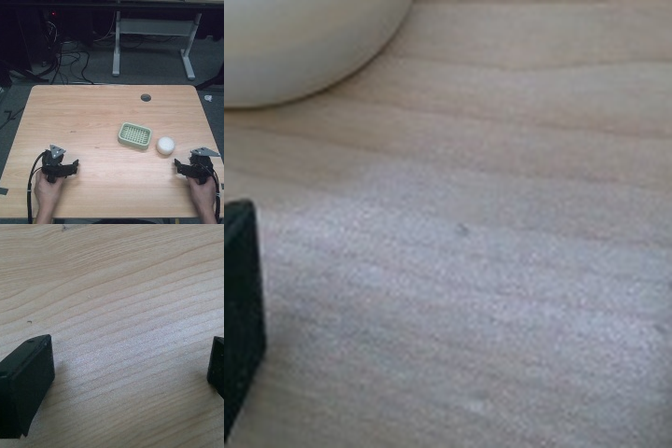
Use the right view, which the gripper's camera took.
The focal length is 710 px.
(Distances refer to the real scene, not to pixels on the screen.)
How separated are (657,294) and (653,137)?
0.096ft

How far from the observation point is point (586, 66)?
0.130m

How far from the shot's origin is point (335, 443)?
0.098m

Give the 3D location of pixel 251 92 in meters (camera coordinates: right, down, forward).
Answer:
(-0.032, -0.021, 0.114)

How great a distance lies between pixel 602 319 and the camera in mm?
107

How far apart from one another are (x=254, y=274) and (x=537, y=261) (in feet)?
0.147

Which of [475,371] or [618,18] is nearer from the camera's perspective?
[475,371]

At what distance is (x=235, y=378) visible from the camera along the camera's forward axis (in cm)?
8.1

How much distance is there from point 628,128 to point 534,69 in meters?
0.020

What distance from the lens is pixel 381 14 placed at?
114 millimetres

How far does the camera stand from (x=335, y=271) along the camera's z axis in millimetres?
110

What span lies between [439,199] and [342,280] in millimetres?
21

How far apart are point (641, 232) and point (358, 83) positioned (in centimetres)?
5.6

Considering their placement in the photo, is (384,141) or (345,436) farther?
(384,141)

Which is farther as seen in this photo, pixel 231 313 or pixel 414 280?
pixel 414 280

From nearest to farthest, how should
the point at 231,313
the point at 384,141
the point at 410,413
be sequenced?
the point at 231,313 < the point at 410,413 < the point at 384,141

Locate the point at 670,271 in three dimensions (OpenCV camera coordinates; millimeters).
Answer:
(35, 7, 111)

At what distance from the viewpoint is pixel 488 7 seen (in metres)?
0.136

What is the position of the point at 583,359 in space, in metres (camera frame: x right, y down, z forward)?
(0.020, 0.020, 0.104)

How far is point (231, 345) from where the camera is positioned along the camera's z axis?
80 mm

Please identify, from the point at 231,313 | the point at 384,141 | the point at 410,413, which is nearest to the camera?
the point at 231,313

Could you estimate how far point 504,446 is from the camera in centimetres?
9.8
